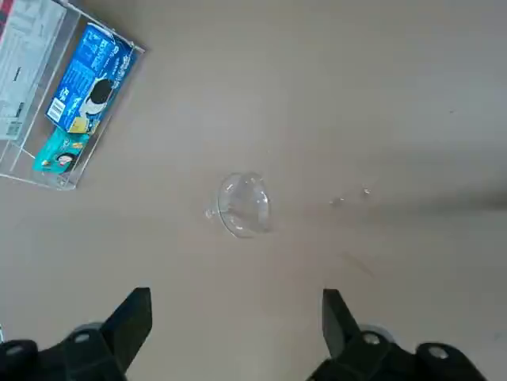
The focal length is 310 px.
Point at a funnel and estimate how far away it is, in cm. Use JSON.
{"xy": [245, 205], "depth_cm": 56.9}
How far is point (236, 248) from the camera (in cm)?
58.7
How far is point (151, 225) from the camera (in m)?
0.609
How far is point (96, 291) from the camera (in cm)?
66.1
